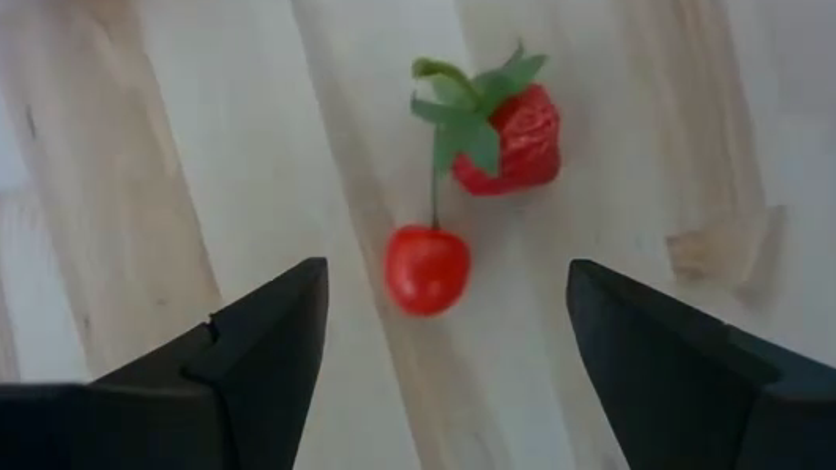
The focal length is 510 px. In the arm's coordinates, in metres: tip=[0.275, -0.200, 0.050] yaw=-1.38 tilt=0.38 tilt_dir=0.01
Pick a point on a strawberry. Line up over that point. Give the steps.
Strawberry: pixel (496, 117)
Going straight down, the gripper lands at: (435, 266)
Error right in the image ≈ 0.013 m
Error up in the image ≈ 0.037 m
Image right, in the arm's axes = (cos(yaw), sin(yaw)) = (cos(-1.38), sin(-1.38)) = (0.190, -0.982)
Image up, in the arm's axes = (-sin(yaw), cos(yaw)) = (0.982, 0.190)
Move = error right * image right + error up * image up = 0.013 * (0.190, -0.982) + 0.037 * (0.982, 0.190) = (0.039, -0.006) m
Target = tip + move = (0.275, -0.200) + (0.039, -0.006) = (0.314, -0.206) m
Length of the move = sqrt(0.039^2 + (-0.006)^2) = 0.039 m
Lined up before the move (within 0.02 m)? 0.039 >= 0.02, so no
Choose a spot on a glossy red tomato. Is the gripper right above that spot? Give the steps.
Glossy red tomato: pixel (428, 251)
Going straight down, the gripper lands at: (435, 266)
Error right in the image ≈ -0.002 m
Error up in the image ≈ 0.004 m
Image right, in the arm's axes = (cos(yaw), sin(yaw)) = (cos(-1.38), sin(-1.38)) = (0.190, -0.982)
Image up, in the arm's axes = (-sin(yaw), cos(yaw)) = (0.982, 0.190)
Move = error right * image right + error up * image up = -0.002 * (0.190, -0.982) + 0.004 * (0.982, 0.190) = (0.004, 0.003) m
Target = tip + move = (0.275, -0.200) + (0.004, 0.003) = (0.279, -0.197) m
Length of the move = sqrt(0.004^2 + 0.003^2) = 0.005 m
Lined up (within 0.02 m)? 0.005 < 0.02, so yes
